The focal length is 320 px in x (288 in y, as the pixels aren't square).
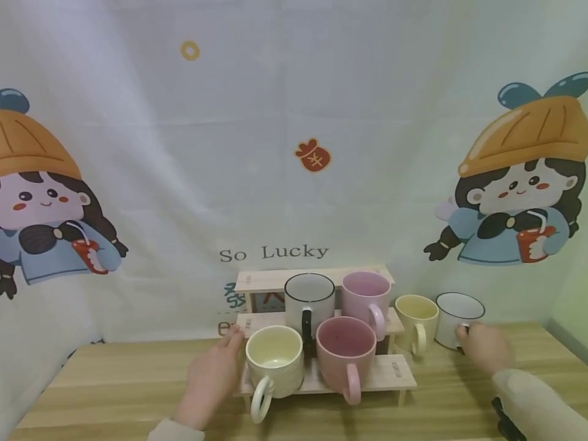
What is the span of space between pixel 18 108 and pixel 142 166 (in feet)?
0.654

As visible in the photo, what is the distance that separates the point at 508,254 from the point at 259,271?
1.575 feet

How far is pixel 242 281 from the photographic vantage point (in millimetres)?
604

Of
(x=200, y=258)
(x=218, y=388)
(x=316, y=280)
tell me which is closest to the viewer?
(x=218, y=388)

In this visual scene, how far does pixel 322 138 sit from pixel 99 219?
1.382 ft

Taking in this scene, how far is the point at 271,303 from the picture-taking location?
0.681 m

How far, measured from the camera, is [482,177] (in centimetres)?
53.5

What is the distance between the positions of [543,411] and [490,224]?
1.077ft

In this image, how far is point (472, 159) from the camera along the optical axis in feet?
1.733

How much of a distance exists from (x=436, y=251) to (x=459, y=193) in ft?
0.429

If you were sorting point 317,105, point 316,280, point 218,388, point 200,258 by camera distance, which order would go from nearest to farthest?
point 218,388, point 317,105, point 316,280, point 200,258

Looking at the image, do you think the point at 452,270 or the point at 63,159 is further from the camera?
the point at 452,270

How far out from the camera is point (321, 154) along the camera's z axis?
20.64 inches

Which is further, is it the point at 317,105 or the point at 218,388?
the point at 317,105

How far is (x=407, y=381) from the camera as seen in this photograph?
1.713ft

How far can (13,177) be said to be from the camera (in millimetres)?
515

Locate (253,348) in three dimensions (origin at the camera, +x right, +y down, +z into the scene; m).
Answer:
(-0.065, 0.228, 0.505)

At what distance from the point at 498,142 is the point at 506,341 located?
358mm

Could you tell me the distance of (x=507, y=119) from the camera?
495mm

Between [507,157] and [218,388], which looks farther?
[507,157]

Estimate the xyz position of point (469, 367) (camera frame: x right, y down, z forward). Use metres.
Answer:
(0.319, 0.300, 0.590)

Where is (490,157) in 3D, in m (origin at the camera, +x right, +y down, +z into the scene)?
(0.315, -0.113, 0.521)

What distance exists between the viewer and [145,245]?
0.583 metres
